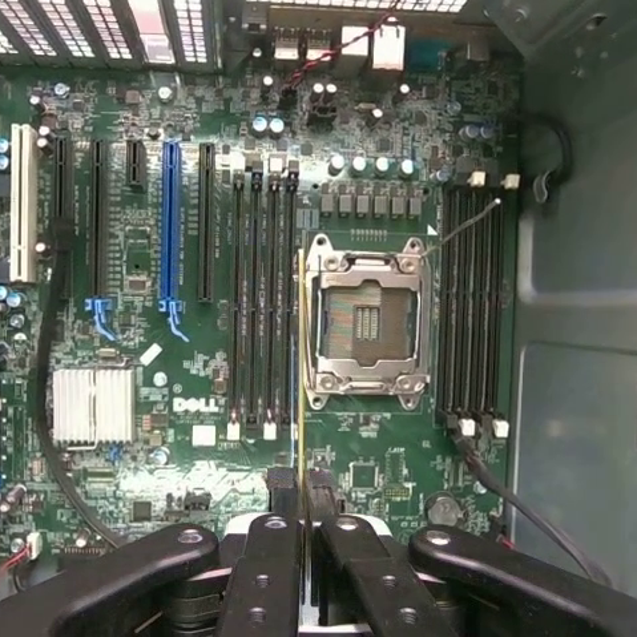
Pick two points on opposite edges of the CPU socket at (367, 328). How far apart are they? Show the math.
Actual size ≈ 8.4 cm
Opposite edges: (366, 393), (369, 251)
Size in pixels = √((369 − 366)² + (393 − 251)²) = 142 px
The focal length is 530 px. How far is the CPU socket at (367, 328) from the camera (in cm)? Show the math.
Distance from the camera = focal length × actual size / size in pixels = 530 × 8.4 / 142 = 31.4 cm
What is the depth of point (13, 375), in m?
0.30
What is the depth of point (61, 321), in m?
0.30
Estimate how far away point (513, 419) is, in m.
0.32
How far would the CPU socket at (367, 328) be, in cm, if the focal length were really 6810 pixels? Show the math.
Distance from the camera = focal length × actual size / size in pixels = 6810 × 8.4 / 142 = 402.8 cm
